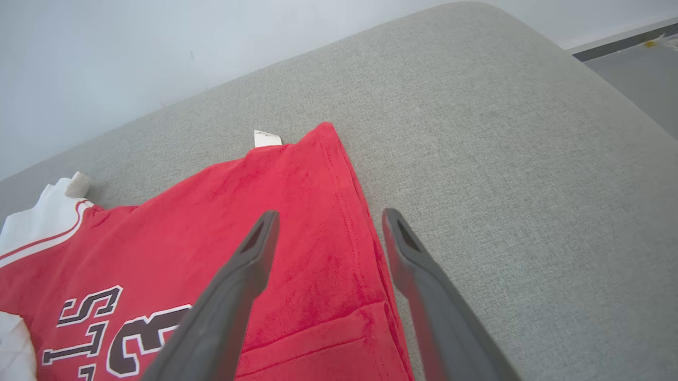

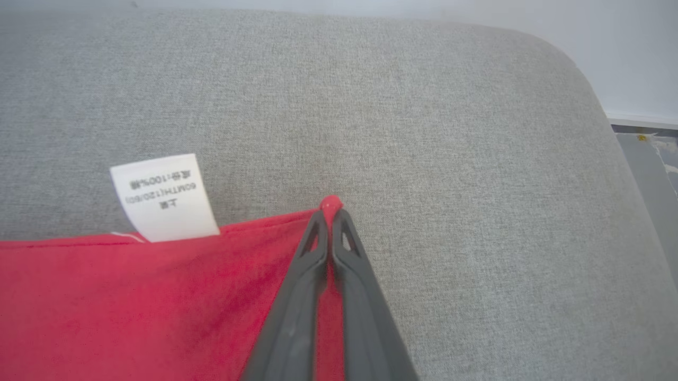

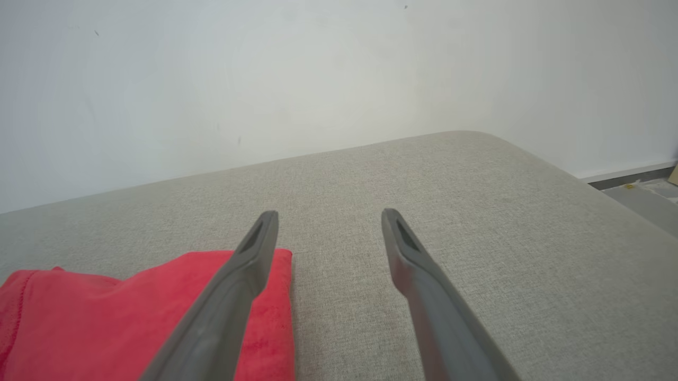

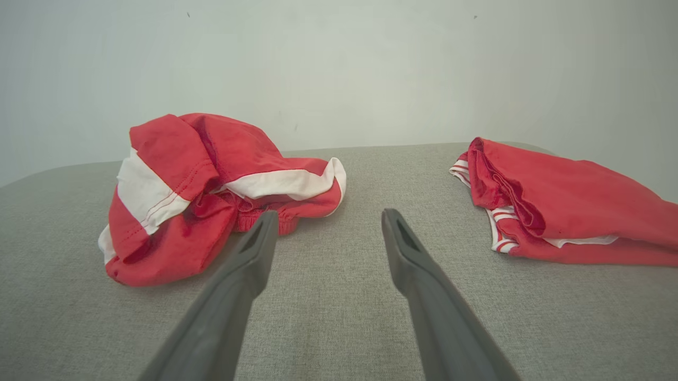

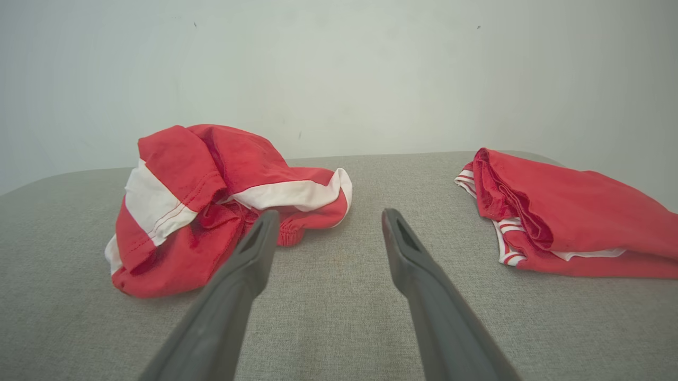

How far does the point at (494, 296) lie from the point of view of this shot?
About 20.1 cm from the camera.
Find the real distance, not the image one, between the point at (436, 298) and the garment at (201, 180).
Around 20.9 cm.
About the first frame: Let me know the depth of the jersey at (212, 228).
About 23.0 cm.
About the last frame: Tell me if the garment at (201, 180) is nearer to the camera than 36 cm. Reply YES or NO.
YES
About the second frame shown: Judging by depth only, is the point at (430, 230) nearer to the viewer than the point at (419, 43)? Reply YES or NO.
YES
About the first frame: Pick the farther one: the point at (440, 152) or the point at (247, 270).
The point at (440, 152), I'd say.
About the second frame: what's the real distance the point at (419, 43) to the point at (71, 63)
Around 25.8 cm, point to point.
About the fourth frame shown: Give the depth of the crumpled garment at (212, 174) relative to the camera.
That's 21.6 cm.
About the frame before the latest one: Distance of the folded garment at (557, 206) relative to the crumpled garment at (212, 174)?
It's about 29.6 cm.
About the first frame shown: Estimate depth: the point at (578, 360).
It's 15.2 cm away.
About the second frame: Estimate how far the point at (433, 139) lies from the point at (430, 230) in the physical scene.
It comes to 6.6 cm.
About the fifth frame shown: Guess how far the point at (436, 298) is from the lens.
It's about 7.1 cm away.
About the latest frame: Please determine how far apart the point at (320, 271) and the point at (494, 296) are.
Roughly 14.0 cm in a straight line.
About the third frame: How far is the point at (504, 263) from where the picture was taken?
Roughly 20.7 cm.
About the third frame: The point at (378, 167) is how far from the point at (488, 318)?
That's roughly 23.5 cm.
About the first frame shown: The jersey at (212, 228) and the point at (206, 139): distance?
13.2 cm or so.
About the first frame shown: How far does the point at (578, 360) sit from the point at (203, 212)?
Approximately 29.9 cm.
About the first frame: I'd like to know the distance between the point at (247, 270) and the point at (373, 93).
25.9 cm
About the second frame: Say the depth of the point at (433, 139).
Somewhere near 18.0 cm.
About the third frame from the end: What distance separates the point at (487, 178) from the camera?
Approximately 31.3 cm.
